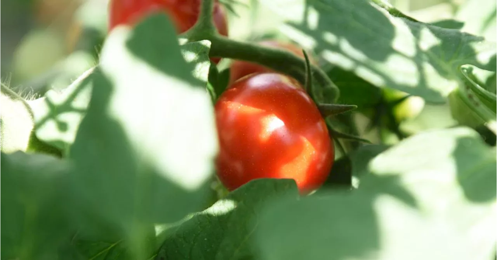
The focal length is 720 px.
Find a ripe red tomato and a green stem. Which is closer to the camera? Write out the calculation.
Ripe red tomato: at (271, 133), depth ~ 16.6 cm
Green stem: at (269, 60), depth ~ 18.9 cm
Compare the depths: 16.6 < 18.9
Answer: ripe red tomato
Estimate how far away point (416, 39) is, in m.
0.156
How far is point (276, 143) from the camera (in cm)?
16.6
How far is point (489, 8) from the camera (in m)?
0.189
